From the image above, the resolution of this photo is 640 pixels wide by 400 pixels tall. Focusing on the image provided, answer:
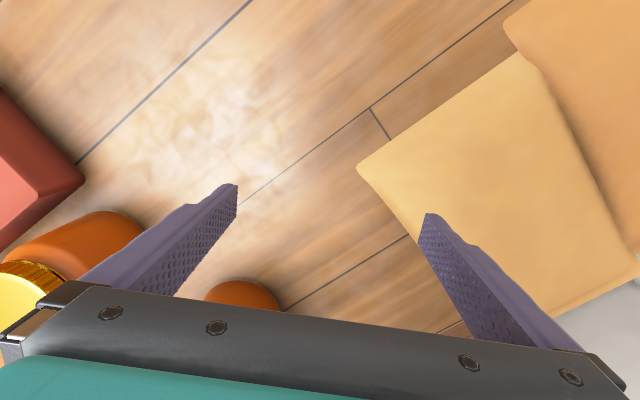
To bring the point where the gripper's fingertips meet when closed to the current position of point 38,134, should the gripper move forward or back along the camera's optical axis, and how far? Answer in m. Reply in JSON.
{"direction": "forward", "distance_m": 0.096}

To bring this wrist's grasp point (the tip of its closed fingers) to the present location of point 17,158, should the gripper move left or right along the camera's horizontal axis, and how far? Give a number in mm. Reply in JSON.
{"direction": "left", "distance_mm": 282}

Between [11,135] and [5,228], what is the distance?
3.52 inches

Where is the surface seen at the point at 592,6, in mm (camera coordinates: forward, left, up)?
(250, -228, 162)

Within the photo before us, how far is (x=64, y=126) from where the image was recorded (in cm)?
31.0

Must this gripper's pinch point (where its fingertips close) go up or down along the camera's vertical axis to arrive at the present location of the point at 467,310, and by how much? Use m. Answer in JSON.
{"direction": "down", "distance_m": 0.040}

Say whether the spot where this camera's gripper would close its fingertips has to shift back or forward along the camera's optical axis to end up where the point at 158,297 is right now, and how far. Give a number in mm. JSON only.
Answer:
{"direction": "back", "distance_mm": 133}

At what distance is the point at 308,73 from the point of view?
0.286 meters

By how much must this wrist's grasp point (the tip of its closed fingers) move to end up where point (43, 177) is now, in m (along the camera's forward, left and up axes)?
(0.075, 0.269, 0.032)

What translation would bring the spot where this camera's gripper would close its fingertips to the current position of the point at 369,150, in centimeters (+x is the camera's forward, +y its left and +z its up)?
(10.0, -4.4, 6.1)

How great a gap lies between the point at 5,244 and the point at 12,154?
13.9cm

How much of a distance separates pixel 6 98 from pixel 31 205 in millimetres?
115

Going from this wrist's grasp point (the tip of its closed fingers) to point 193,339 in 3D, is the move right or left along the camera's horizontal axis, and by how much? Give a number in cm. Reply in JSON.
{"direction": "left", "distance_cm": 3.4}

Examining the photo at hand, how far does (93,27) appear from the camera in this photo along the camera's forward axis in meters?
0.280

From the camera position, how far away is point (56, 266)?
0.253 m

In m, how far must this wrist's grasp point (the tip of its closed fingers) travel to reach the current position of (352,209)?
0.125

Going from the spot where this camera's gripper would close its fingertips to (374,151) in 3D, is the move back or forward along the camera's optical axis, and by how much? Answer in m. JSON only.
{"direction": "forward", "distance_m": 0.100}

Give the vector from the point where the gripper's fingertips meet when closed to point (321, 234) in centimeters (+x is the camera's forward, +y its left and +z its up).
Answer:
(13.3, 0.5, -2.9)

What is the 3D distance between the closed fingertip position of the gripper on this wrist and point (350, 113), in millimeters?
133

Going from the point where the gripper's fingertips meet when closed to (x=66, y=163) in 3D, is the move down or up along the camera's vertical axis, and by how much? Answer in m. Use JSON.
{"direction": "up", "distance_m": 0.048}
